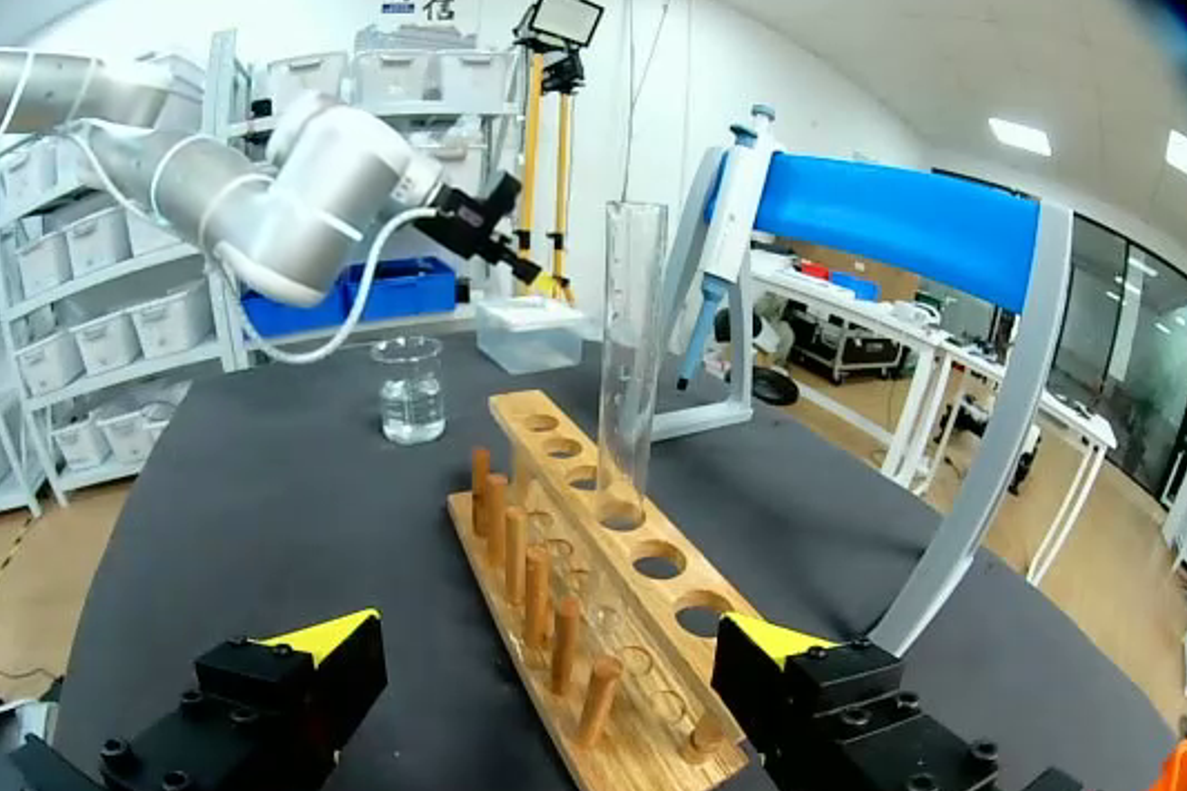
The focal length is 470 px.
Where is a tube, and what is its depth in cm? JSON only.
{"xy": [635, 301], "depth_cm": 14.8}
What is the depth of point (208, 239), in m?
0.298
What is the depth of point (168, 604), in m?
0.222
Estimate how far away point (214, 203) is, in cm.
28.4
